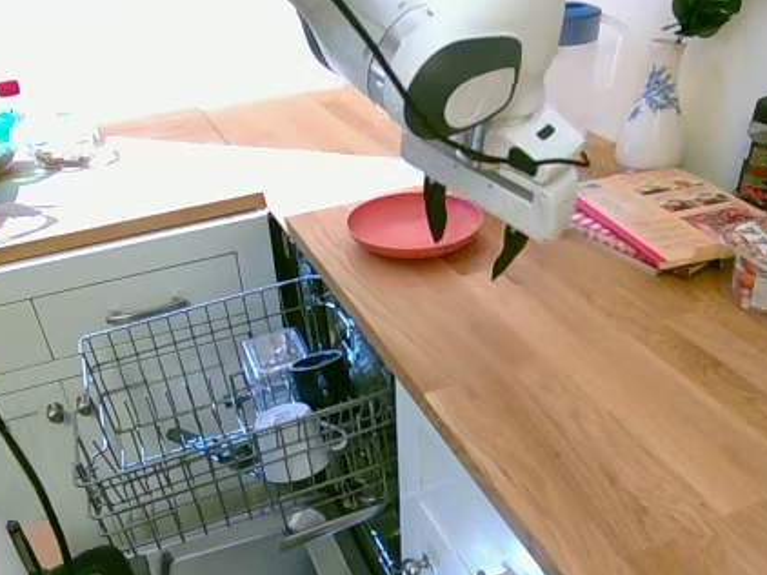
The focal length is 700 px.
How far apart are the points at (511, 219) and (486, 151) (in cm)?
8.5
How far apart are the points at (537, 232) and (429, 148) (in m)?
0.141
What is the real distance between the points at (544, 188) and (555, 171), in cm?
2.0
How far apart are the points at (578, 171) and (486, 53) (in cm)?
17.7
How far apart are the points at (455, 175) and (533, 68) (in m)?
0.156
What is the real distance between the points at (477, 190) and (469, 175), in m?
0.016
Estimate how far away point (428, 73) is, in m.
0.512
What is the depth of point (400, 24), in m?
0.524
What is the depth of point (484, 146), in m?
0.631
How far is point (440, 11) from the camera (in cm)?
51.8
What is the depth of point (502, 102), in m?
0.558
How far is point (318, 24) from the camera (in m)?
0.569
